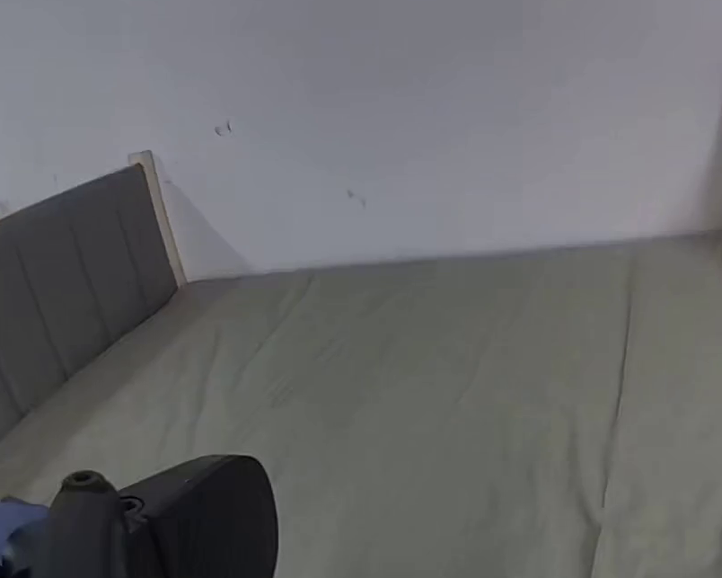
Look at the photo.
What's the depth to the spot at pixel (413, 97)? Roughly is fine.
109 cm

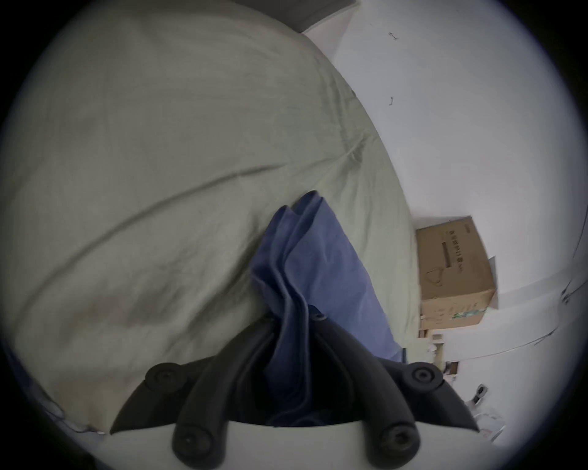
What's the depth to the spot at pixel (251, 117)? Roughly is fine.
11 cm

